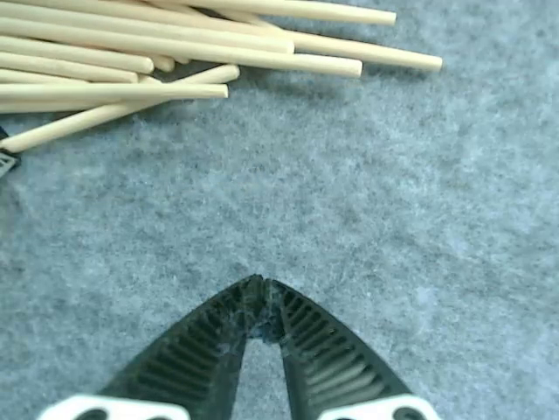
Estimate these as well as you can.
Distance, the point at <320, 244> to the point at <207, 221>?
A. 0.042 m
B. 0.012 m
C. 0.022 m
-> A.
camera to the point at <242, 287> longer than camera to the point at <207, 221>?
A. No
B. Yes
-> A.
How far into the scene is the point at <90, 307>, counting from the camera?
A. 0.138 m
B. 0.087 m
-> A.
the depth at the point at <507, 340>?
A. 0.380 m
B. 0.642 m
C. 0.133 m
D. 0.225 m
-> C.
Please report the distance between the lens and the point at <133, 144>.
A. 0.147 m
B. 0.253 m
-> A.
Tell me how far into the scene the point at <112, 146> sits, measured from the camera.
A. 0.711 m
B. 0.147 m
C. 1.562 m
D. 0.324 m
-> B.
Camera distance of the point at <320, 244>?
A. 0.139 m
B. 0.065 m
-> A.
